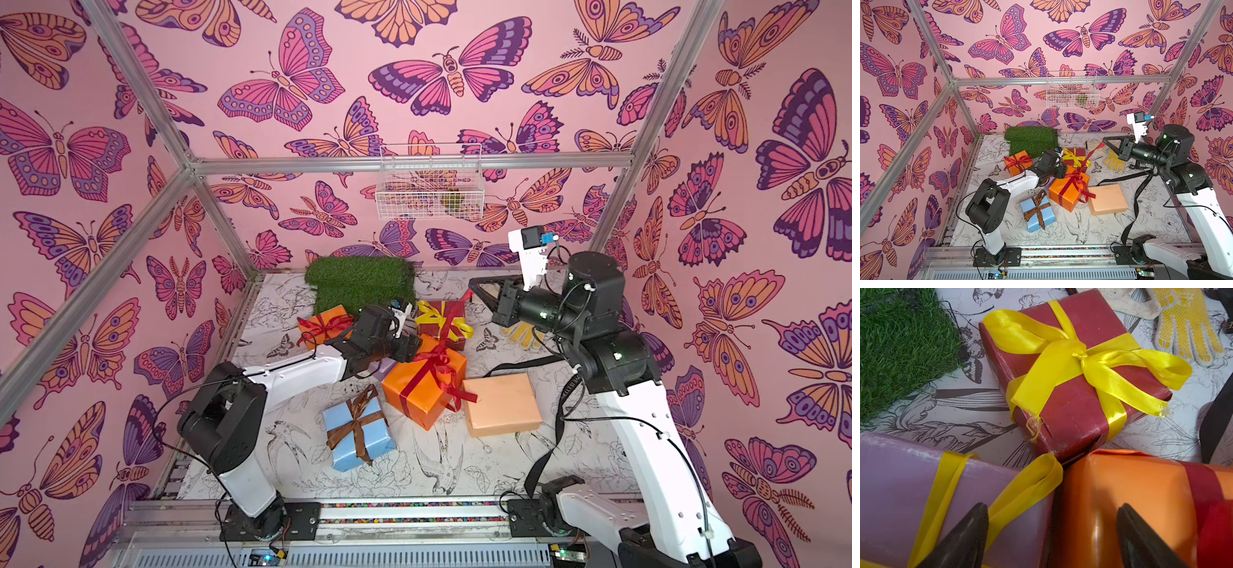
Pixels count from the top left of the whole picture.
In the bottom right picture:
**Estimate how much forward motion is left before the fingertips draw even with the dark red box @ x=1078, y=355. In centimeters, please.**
approximately 9.6cm

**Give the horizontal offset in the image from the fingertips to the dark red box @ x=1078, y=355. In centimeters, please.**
right 2.1cm

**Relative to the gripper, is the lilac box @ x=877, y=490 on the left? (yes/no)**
yes

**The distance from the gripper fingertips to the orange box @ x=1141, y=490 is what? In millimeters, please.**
approximately 49mm

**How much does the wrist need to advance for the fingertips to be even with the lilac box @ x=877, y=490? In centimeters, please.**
approximately 1.3cm

